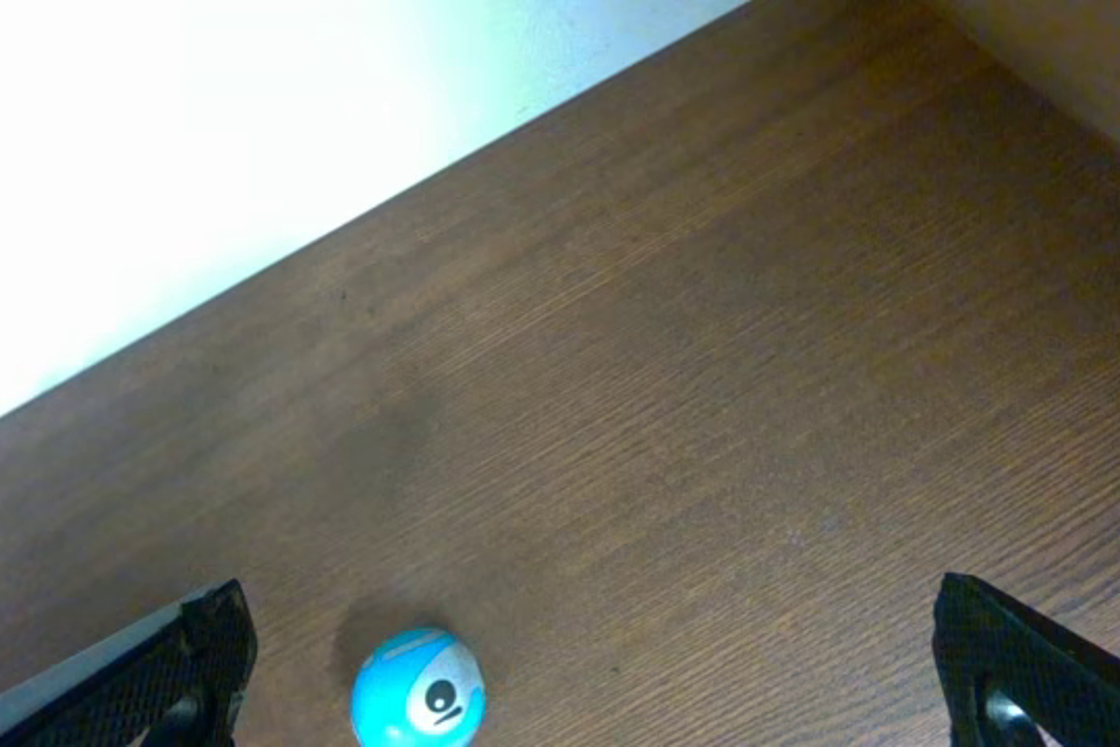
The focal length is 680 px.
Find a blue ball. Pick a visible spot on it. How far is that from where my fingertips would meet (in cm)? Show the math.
Where the fingertips would meet: pixel (573, 618), depth ≈ 9.5 cm
Blue ball: pixel (417, 702), depth ≈ 28.0 cm
Forward = object depth - fingertip depth = 28.0 - 9.5 = 18.5 cm
Right of the fingertips ≈ -6.5 cm
Down from the fingertips ≈ 10.4 cm
Straight-line distance = √(forward² + right² + down²) = √(18.5² + (-6.5)² + 10.4²) = 22.2 cm
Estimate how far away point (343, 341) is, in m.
0.430
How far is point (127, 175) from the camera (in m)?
0.371
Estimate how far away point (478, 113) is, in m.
0.452
